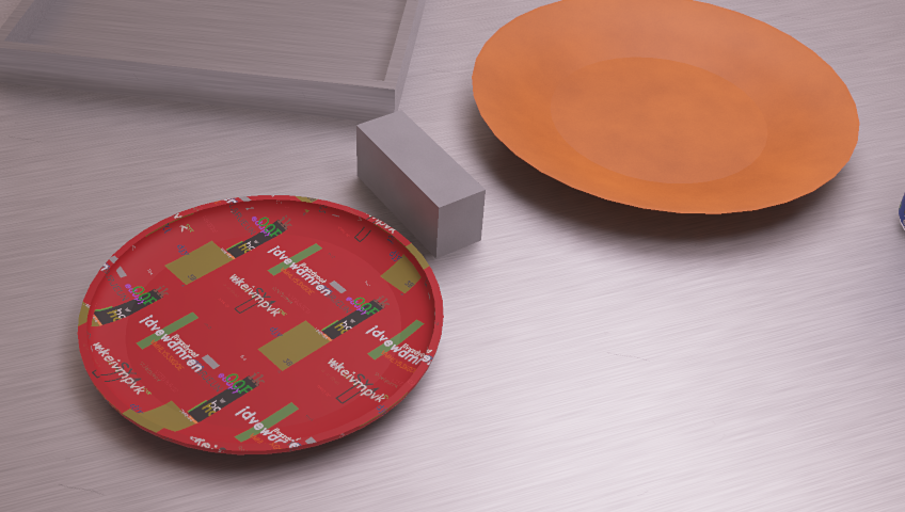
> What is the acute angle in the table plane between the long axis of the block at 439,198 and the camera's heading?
~36 degrees
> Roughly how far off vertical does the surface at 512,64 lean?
~66 degrees
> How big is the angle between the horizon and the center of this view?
~42 degrees
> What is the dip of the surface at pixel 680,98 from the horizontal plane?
~0 degrees
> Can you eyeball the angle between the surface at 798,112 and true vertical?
~67 degrees
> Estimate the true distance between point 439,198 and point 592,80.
~18.9 cm
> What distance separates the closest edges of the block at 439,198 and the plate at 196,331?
~1.2 cm
